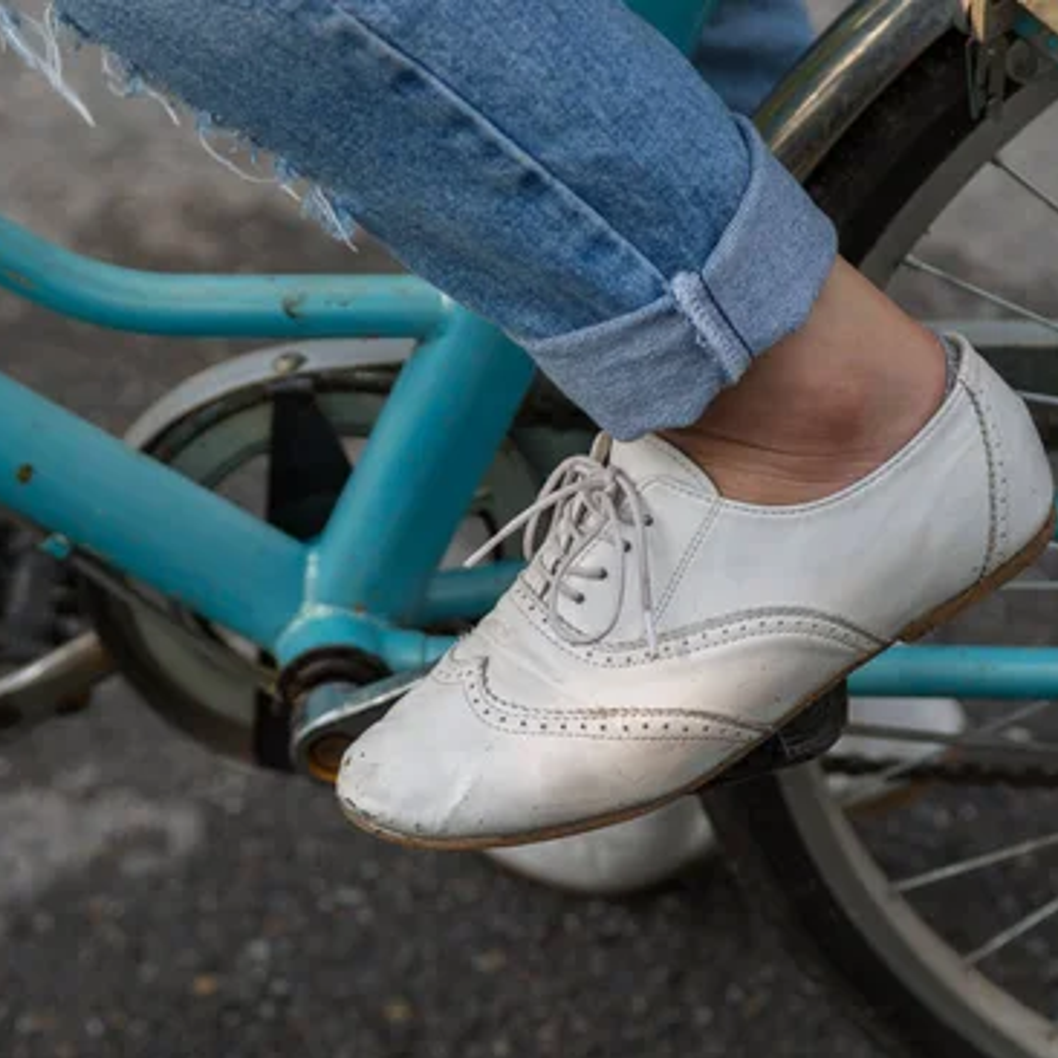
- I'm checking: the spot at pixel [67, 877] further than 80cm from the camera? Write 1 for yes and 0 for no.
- 1
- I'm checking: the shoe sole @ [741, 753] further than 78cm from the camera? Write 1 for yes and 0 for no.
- 1
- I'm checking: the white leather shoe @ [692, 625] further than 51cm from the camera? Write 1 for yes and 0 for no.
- 1
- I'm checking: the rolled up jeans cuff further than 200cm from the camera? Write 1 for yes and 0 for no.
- 0
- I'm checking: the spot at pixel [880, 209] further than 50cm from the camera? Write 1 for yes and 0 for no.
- 1
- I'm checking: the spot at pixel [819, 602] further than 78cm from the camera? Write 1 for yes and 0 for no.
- 1
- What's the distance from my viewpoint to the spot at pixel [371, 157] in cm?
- Approximately 99.3cm
